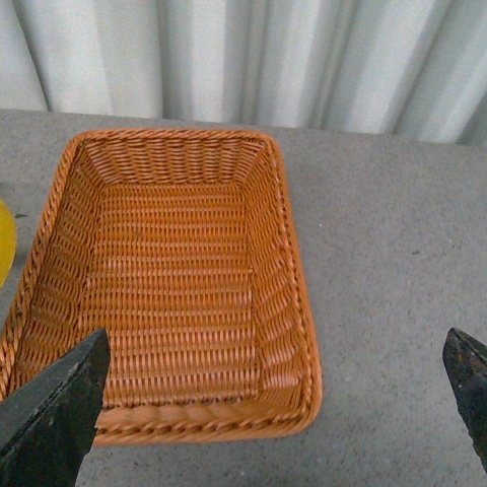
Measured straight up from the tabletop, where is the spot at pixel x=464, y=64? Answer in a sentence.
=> The spot at pixel x=464, y=64 is 4.4 inches above the tabletop.
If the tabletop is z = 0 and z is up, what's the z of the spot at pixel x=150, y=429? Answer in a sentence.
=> The spot at pixel x=150, y=429 is 2.5 inches above the tabletop.
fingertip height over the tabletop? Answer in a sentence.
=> The fingertips are 10.2 inches off the tabletop.
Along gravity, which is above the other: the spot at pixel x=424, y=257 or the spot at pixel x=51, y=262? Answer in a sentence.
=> Of the spot at pixel x=424, y=257 and the spot at pixel x=51, y=262, the spot at pixel x=51, y=262 is higher.
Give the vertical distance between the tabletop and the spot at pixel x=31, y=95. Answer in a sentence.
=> Relative to the tabletop, the height of the spot at pixel x=31, y=95 is 1.0 inches.
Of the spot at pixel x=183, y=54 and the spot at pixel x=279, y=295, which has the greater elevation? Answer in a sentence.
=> The one that's higher is the spot at pixel x=183, y=54.
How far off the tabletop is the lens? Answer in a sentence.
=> The camera is 13.8 inches above the tabletop.
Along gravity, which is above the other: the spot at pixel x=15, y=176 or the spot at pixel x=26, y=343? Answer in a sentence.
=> The one that's higher is the spot at pixel x=26, y=343.
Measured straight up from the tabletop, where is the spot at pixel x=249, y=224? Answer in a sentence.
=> The spot at pixel x=249, y=224 is 0.7 inches above the tabletop.
